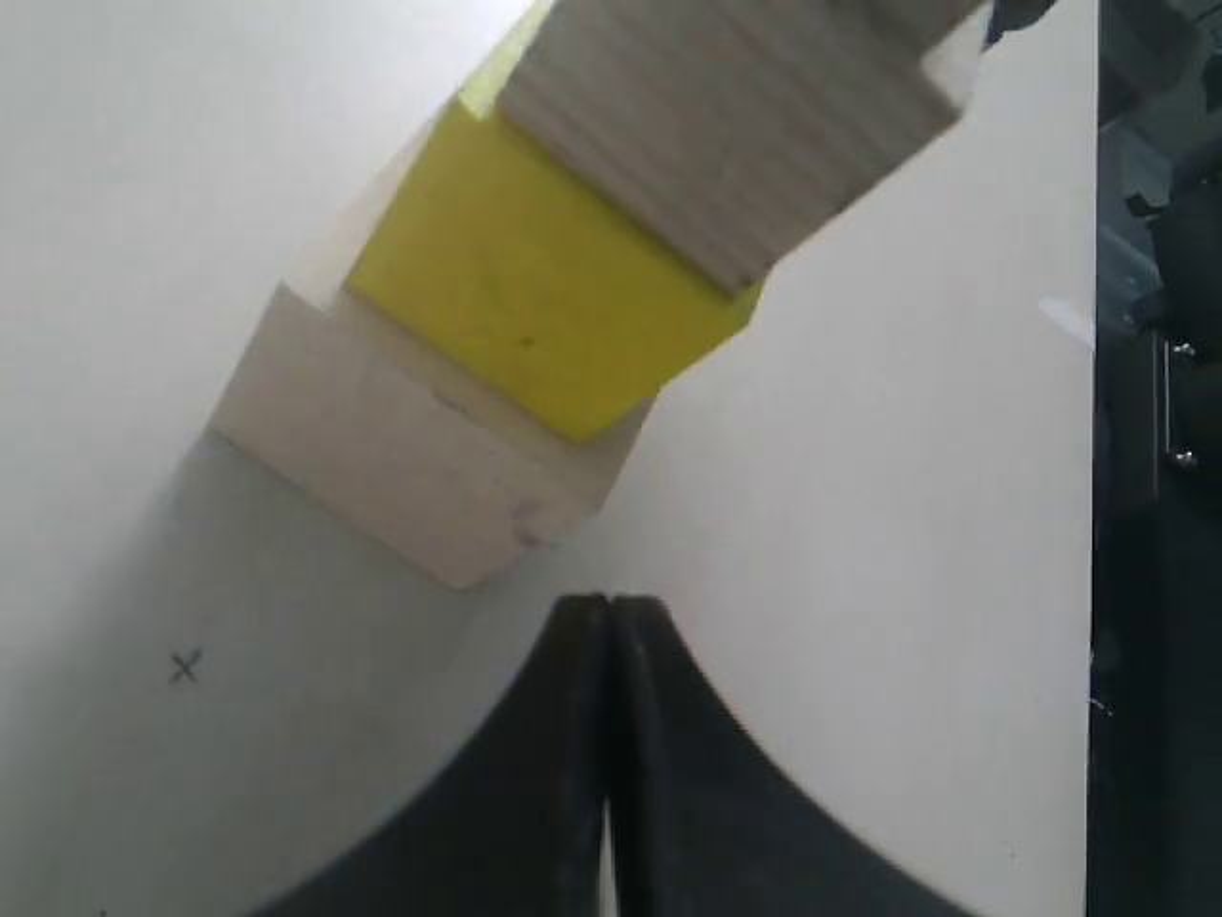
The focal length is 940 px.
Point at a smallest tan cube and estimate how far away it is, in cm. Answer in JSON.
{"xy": [337, 396], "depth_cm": 20.3}
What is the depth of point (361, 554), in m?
0.251
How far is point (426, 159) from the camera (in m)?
0.153
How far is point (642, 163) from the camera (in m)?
0.142
